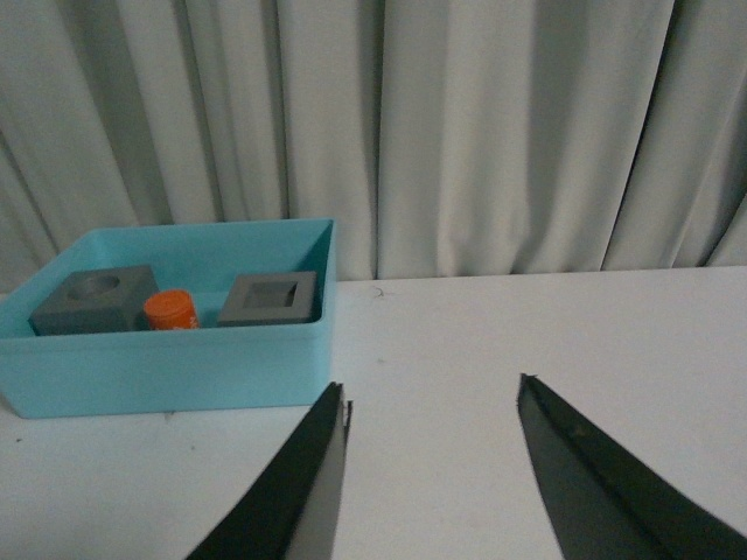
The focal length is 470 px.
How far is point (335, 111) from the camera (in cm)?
53.1
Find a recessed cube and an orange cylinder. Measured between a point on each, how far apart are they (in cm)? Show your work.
Recessed cube: pixel (260, 298), depth ≈ 49.0 cm
Orange cylinder: pixel (169, 309), depth ≈ 45.8 cm
Difference in the image plane ≈ 8.4 cm
Depth difference = 49.0 − 45.8 = 3.2 cm
Distance = √(difference in the image plane² + depth difference²) = √(8.4² + 3.2²) = 9.0 cm
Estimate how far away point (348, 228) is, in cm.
61.4
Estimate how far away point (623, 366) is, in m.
0.493
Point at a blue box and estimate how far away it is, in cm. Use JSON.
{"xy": [206, 368], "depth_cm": 41.8}
